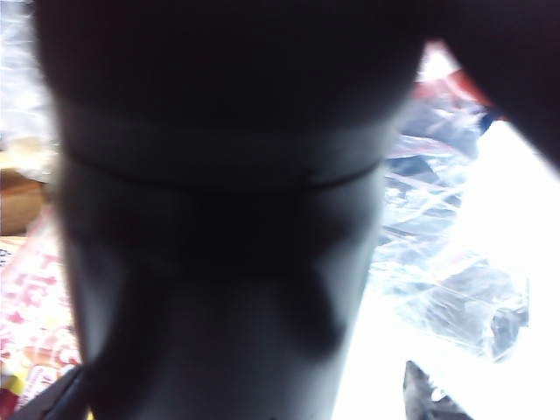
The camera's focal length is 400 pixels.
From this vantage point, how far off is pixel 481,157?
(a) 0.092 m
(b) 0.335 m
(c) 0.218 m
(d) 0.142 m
c
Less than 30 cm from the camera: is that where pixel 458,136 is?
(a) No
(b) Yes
b
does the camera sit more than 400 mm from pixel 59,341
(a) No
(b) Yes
a
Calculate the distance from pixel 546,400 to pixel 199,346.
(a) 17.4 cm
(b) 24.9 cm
b
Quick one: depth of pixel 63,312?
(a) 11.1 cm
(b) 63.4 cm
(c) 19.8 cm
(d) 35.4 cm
c
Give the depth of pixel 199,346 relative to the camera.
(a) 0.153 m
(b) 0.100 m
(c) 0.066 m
c
